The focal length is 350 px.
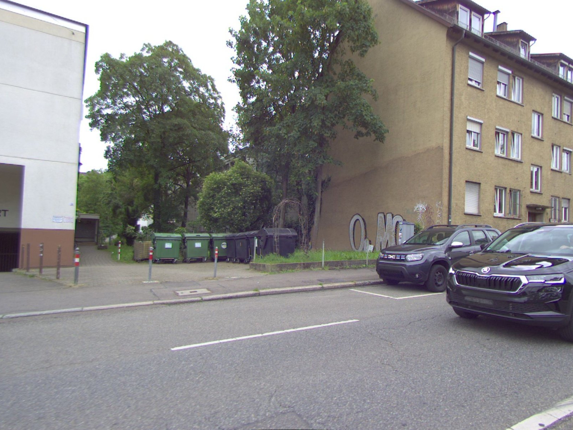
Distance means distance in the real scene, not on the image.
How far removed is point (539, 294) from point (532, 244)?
110 inches

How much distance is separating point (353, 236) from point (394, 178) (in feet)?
13.6

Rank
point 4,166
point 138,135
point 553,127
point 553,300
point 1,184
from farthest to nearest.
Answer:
1. point 138,135
2. point 553,127
3. point 1,184
4. point 4,166
5. point 553,300

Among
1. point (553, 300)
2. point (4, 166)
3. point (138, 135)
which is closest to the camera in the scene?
point (553, 300)

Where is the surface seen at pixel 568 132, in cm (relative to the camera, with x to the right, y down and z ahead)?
(1701, -480, 2099)

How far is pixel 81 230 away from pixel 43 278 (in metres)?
33.3

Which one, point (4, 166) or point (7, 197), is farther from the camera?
point (7, 197)

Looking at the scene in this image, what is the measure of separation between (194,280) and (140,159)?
72.4 feet

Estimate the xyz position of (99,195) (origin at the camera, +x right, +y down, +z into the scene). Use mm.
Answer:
(-34222, -3401, 65222)

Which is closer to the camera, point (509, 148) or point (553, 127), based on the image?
point (509, 148)

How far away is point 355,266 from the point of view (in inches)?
480

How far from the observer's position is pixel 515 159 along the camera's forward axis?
18.1m

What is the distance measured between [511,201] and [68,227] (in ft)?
68.8

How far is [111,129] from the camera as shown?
2748 centimetres

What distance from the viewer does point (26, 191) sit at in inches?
570

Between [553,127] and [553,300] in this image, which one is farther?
[553,127]

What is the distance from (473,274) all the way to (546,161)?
18.8 metres

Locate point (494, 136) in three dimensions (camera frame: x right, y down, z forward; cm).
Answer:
(1049, -378, 1756)

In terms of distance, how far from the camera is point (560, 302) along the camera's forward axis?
183 inches

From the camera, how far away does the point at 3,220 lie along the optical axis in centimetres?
1705

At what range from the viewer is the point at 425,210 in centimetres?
1566

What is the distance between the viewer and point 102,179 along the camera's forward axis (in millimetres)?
74332

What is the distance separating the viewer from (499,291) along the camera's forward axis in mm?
5192
